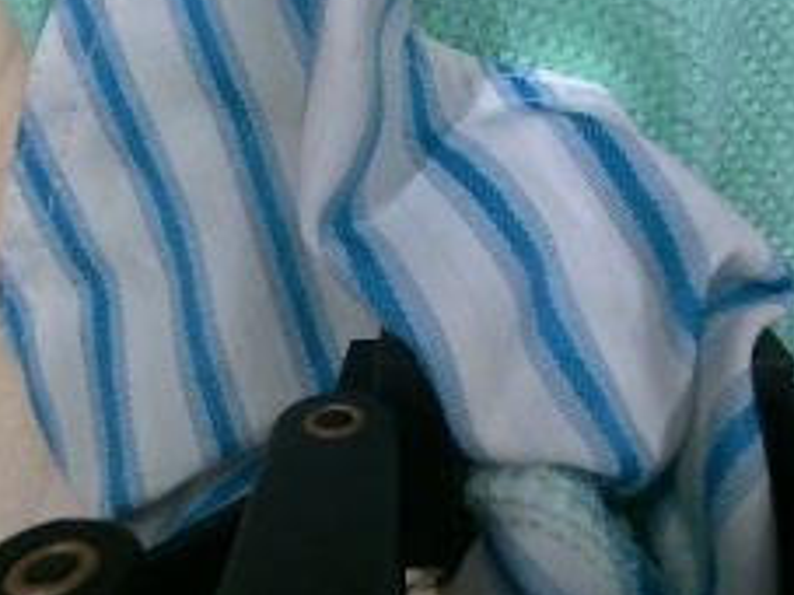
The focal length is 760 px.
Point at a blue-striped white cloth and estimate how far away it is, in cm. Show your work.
Position in the image: (299, 180)
Edges: (4, 222), (786, 268)
Size in the image = √((786 - 4)² + (268 - 222)²) = 783 px
Actual size ≈ 9.2 cm
Depth = focal length · actual size / size in the image = 760 · 9.2 / 783 = 8.9 cm
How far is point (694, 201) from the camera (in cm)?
8.2
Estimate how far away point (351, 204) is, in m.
0.083
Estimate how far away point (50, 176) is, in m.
0.090
